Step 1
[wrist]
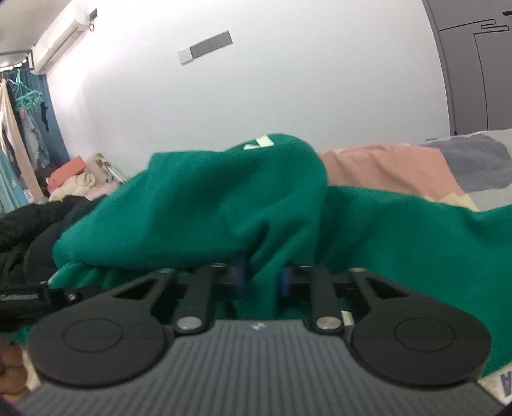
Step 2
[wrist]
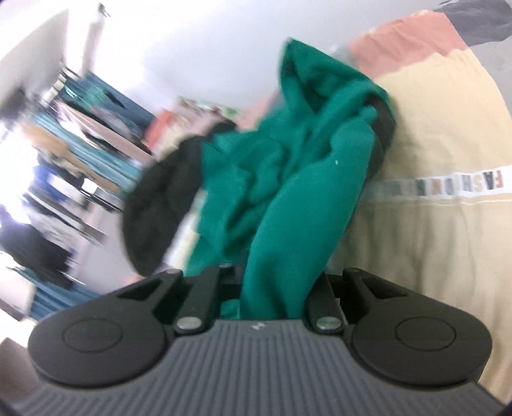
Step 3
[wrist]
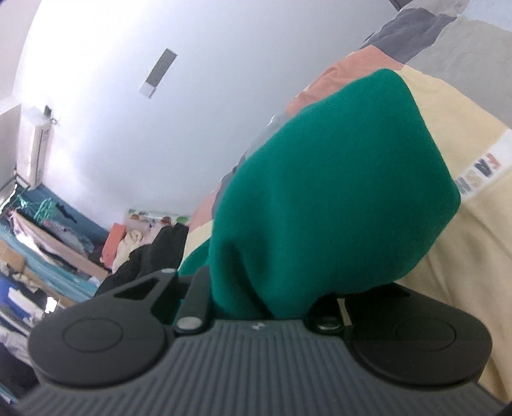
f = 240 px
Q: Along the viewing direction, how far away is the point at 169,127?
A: 140.1 centimetres.
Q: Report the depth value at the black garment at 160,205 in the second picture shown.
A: 75.6 centimetres.
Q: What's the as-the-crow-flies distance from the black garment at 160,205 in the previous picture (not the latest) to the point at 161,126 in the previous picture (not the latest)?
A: 143.1 centimetres.
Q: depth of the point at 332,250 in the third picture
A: 6.1 centimetres.
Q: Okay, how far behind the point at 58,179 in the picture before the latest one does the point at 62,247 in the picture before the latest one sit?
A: 28.4 centimetres.
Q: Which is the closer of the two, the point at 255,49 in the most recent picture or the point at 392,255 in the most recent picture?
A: The point at 392,255 in the most recent picture.
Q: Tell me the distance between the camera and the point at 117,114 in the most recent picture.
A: 132.4 centimetres.
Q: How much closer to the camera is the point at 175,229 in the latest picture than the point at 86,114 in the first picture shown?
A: 78.5 centimetres.
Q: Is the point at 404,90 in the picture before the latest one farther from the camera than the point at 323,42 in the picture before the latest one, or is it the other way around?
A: The point at 323,42 in the picture before the latest one.
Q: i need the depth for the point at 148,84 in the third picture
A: 122.3 centimetres.
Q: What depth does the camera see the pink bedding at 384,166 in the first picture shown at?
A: 33.4 centimetres.
